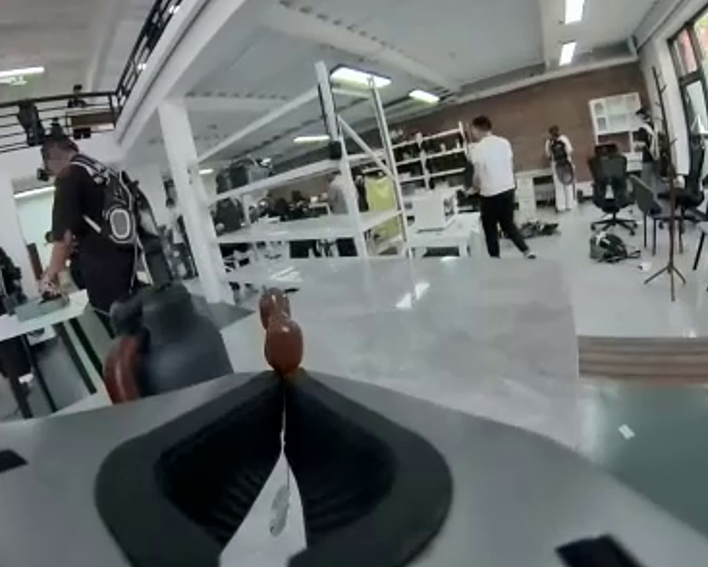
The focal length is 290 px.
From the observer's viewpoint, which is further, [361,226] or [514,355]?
[361,226]

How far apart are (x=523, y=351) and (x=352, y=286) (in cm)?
47.8

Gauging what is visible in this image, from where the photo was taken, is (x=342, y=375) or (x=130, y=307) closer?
(x=130, y=307)

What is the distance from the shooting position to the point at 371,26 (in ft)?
7.82

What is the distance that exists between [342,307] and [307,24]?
2655 millimetres

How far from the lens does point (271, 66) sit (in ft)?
9.08

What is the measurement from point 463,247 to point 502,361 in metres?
1.85

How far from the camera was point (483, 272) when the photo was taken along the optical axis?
28.37 inches

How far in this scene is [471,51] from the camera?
11.503ft

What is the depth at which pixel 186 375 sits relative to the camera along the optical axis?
0.25 m

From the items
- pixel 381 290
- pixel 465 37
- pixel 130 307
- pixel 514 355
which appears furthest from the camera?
pixel 465 37

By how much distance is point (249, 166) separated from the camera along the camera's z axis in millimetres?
2214

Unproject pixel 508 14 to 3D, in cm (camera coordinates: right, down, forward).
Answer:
(204.6, -299.3, 249.3)

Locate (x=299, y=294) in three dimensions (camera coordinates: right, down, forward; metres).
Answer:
(-0.154, 0.033, 0.841)

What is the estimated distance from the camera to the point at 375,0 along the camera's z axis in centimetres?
193.8

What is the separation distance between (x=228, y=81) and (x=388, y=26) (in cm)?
207.0

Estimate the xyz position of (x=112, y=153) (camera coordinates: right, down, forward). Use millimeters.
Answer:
(-4052, -2119, 3528)

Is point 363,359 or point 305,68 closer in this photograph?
point 363,359

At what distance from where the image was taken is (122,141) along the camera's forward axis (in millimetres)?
3334

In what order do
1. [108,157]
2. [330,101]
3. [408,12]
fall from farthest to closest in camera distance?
[108,157] → [408,12] → [330,101]

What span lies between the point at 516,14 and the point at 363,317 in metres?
4.19

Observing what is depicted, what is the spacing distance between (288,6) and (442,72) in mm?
3564

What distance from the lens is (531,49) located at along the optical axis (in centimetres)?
360.7
